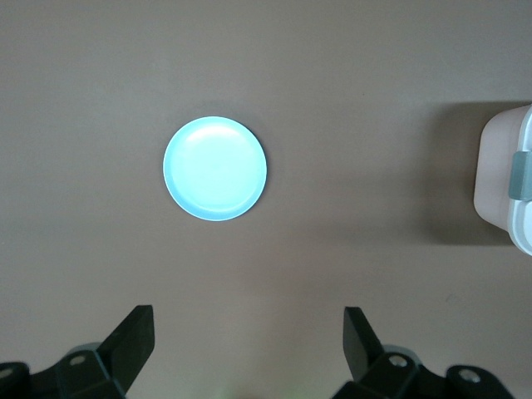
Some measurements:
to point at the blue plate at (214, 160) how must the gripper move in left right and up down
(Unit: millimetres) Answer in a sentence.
Translate 87 millimeters to the left and 103 millimeters up.
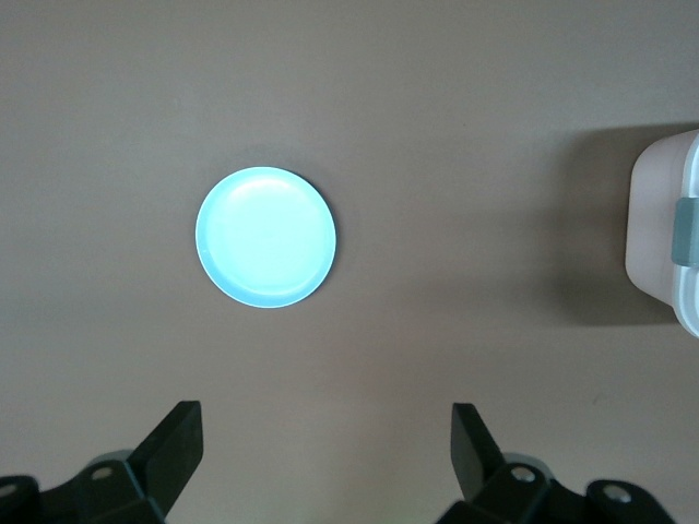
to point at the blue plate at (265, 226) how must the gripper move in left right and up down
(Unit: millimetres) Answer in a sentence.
Translate 105 millimeters to the left and 80 millimeters up.
